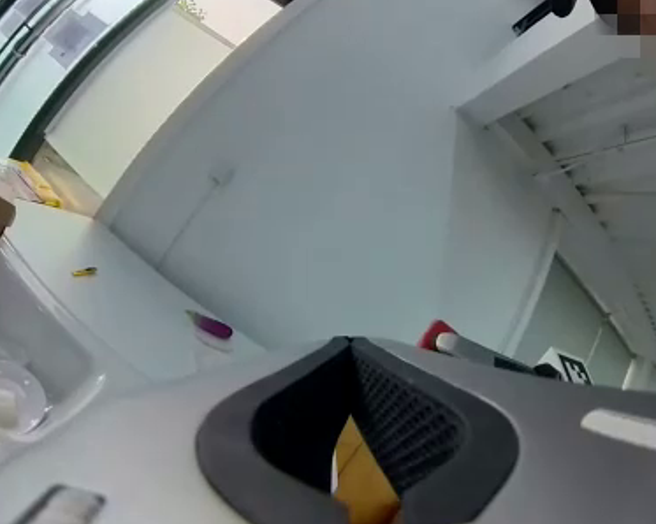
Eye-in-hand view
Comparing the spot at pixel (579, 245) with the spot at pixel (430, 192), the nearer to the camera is the spot at pixel (430, 192).
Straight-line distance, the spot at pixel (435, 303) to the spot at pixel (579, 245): 1.58 metres.
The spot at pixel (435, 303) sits 1.39 metres from the camera.
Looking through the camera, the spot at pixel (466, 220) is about 1.40 metres away.
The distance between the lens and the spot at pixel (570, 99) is 1.02 metres.
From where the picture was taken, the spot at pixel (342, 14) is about 1.12 metres away.
